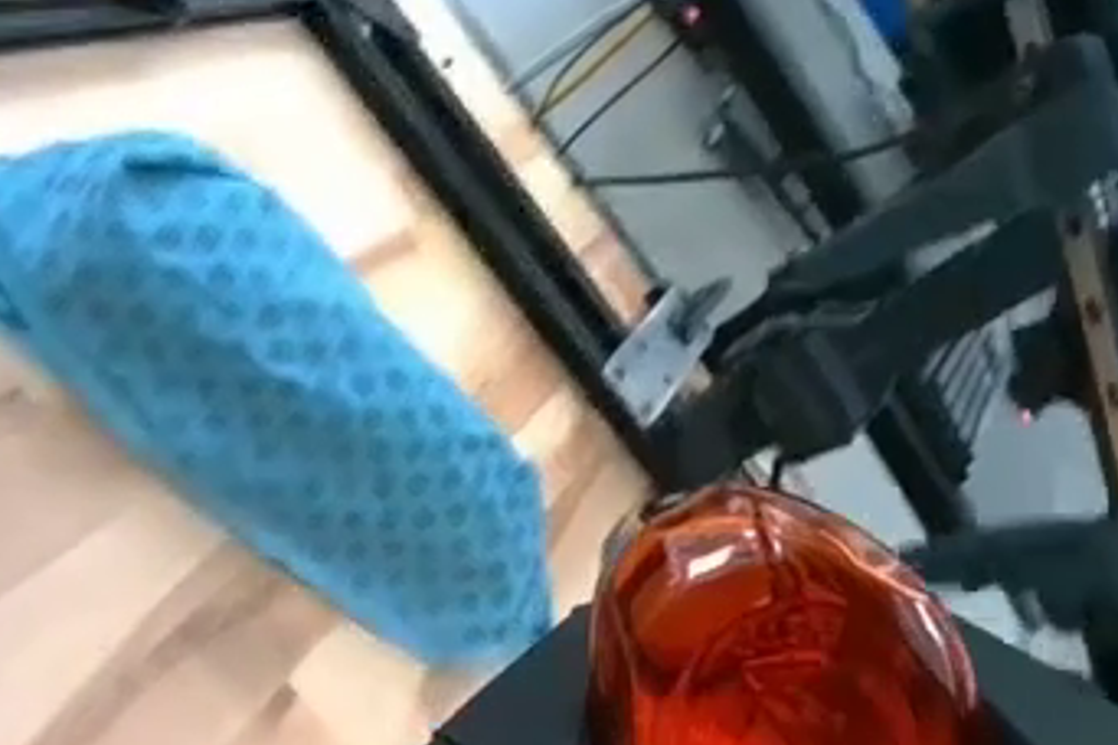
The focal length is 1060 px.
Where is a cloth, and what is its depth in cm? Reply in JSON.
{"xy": [135, 256], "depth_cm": 37.5}
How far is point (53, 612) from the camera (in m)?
0.355
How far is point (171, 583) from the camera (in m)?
0.394
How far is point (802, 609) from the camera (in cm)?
8.3
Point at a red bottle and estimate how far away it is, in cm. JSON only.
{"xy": [782, 681], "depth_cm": 8.2}
